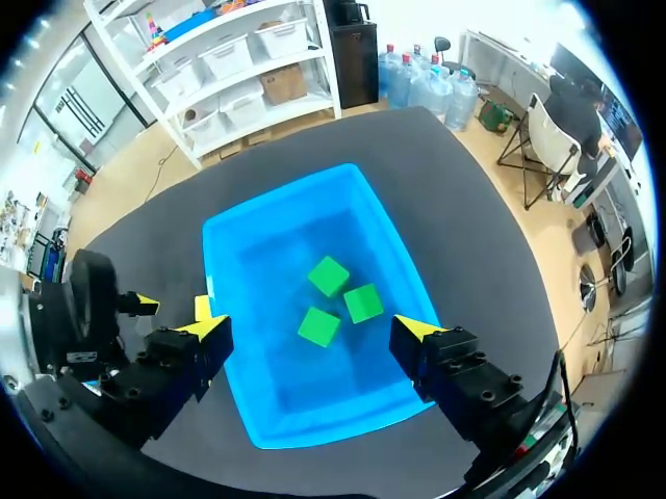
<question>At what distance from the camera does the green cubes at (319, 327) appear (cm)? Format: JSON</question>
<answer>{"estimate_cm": 18.6}</answer>
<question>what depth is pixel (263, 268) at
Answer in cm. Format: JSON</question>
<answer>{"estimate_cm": 25.1}</answer>
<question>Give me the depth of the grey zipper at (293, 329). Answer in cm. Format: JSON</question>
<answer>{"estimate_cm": null}</answer>
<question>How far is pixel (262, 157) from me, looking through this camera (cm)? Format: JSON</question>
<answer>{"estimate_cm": 33.9}</answer>
